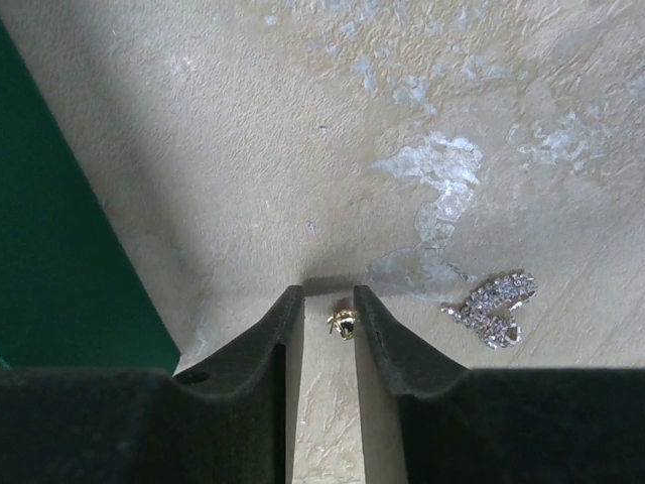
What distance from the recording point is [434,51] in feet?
0.387

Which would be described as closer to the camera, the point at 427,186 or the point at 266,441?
the point at 266,441

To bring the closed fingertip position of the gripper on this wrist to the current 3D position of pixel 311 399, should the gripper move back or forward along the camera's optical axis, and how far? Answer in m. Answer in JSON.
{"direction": "forward", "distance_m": 0.029}

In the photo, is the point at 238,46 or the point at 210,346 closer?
the point at 238,46

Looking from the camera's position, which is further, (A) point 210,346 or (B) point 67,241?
(A) point 210,346

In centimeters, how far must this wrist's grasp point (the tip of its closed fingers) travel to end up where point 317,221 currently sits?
2.6

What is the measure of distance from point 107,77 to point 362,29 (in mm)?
72

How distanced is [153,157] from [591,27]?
128 millimetres

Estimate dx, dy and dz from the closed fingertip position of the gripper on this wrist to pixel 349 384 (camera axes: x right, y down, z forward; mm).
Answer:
(9, 40, 25)

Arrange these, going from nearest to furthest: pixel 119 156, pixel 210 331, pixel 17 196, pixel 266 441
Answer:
pixel 266 441
pixel 17 196
pixel 119 156
pixel 210 331

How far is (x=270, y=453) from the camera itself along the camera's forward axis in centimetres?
7.3

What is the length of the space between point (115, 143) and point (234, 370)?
0.090m

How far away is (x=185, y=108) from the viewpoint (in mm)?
128

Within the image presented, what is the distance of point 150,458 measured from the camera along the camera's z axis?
3.4cm

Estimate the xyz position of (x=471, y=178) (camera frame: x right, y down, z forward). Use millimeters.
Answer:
(46, -19, 134)

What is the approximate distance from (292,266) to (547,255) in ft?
0.282

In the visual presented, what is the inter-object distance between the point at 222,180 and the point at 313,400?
98 mm

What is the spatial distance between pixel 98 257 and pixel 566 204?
0.148m

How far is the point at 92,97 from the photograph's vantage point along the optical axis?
127 mm

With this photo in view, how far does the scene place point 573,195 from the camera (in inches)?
5.30

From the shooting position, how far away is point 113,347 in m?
0.135

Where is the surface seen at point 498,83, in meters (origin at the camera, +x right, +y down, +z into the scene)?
(0.049, -0.044, 0.121)

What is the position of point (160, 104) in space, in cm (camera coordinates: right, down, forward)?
(-4.7, -4.0, 12.7)

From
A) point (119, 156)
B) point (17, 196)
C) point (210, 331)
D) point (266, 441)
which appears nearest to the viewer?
point (266, 441)

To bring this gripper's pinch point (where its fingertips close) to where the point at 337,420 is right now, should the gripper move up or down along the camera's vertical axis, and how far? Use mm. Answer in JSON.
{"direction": "down", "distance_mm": 58}

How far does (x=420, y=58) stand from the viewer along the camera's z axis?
0.119 m

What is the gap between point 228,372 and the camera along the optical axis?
0.076m
